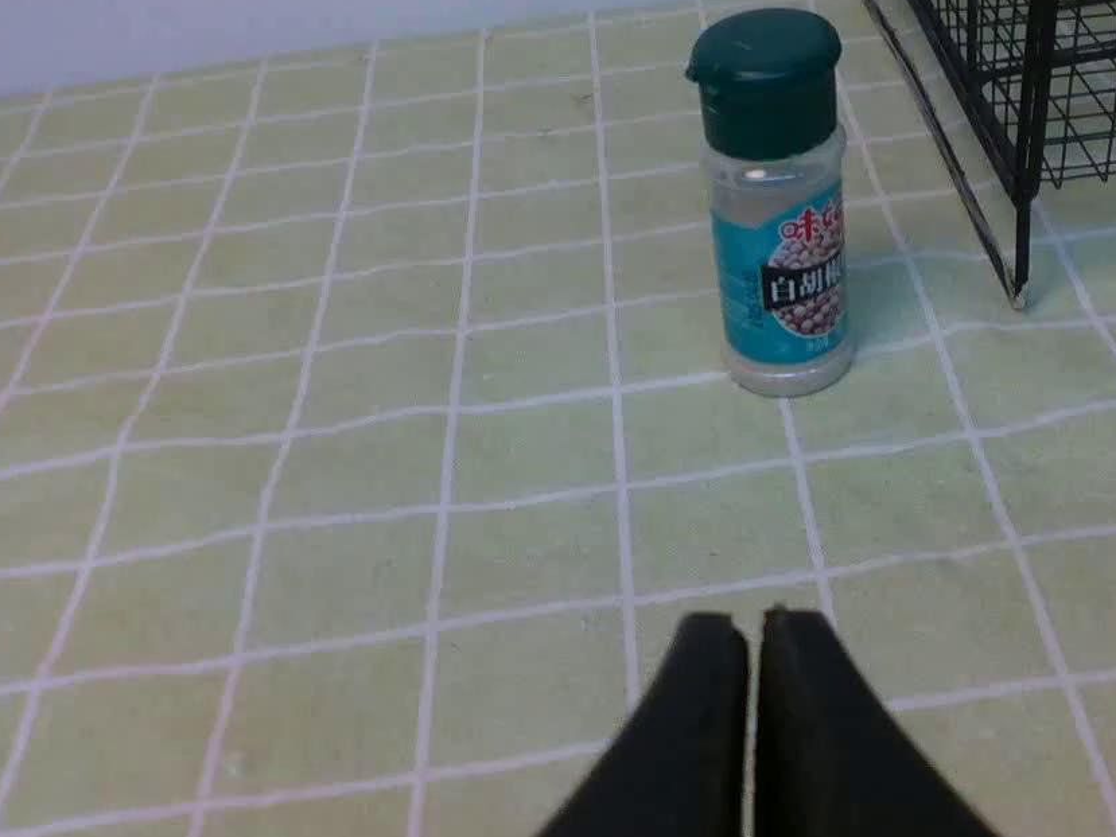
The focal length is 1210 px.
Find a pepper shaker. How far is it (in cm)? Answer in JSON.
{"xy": [781, 210], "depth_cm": 30.5}
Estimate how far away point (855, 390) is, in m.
0.346
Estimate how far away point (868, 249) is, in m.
0.395
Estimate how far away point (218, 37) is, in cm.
53.6
